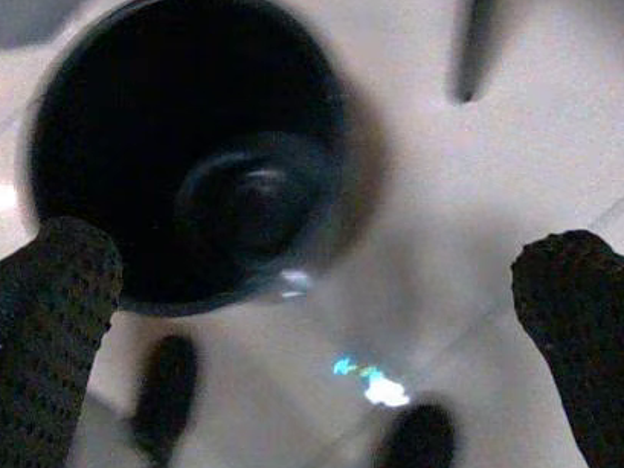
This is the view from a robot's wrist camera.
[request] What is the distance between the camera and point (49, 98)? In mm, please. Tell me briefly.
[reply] I'd say 464 mm.
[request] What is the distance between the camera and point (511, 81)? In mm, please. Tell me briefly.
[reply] I'd say 639 mm.
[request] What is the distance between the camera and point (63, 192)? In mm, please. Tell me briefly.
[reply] I'd say 478 mm.
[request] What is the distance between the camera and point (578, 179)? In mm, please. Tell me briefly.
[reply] I'd say 620 mm.
